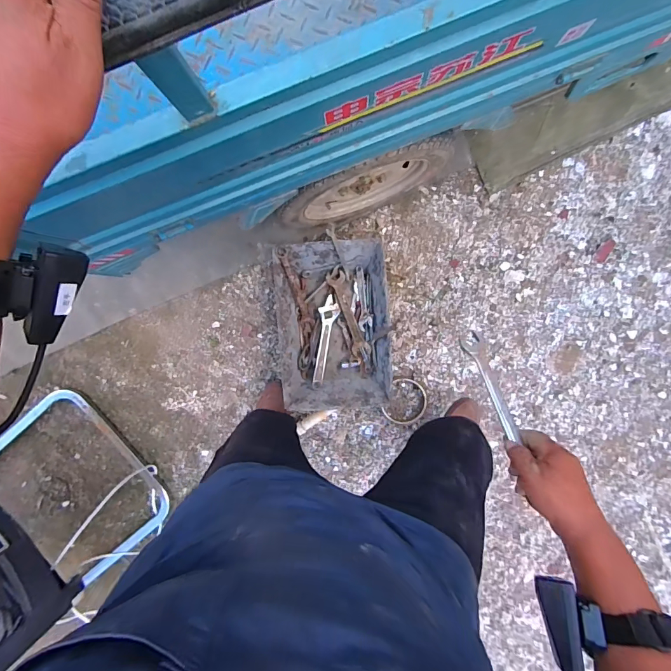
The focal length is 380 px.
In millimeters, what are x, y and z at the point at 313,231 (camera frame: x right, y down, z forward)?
(-67, -315, 1141)

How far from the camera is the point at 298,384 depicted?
1.153 m

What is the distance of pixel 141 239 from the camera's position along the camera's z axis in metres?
0.643

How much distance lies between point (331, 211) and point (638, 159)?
88.2 cm

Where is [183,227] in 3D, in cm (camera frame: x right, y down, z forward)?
(-26.5, -18.8, 65.6)

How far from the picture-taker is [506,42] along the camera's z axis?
464mm

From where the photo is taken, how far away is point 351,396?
1.123 m

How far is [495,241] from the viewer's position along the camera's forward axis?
112.8cm

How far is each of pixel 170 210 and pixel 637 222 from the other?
1325mm

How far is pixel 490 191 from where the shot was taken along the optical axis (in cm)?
110.3

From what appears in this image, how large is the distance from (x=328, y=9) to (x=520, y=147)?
0.722 m

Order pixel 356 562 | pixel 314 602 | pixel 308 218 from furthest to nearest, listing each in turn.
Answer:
pixel 308 218 → pixel 356 562 → pixel 314 602

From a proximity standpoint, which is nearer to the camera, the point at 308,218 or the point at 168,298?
the point at 308,218

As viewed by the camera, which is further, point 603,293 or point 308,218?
point 603,293

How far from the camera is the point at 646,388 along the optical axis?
1144 mm

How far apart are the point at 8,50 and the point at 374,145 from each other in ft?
1.652

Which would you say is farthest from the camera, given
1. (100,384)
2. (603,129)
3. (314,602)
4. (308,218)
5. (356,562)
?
(100,384)

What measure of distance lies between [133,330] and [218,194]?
2.591 ft

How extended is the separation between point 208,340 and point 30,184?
1.009m

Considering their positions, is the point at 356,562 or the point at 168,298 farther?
the point at 168,298

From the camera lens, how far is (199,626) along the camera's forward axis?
0.190 m

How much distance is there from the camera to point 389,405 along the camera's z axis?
1.158m

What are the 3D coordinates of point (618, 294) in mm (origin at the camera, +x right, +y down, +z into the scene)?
(858, -126, 1158)
